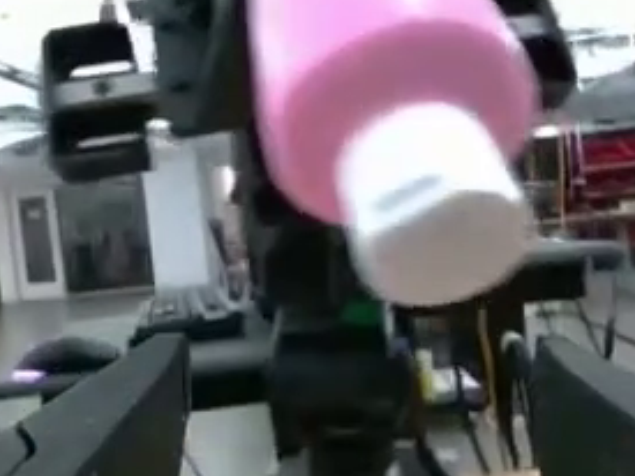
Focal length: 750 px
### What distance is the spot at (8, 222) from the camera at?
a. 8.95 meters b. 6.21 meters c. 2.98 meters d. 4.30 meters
d

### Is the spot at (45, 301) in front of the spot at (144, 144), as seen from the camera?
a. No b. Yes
a

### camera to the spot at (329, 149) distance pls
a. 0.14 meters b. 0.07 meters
a

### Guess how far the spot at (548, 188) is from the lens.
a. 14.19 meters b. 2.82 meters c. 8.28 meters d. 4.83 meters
d

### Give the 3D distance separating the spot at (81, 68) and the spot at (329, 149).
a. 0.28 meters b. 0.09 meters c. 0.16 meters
c

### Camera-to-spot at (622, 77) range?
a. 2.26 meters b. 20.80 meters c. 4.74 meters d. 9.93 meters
c

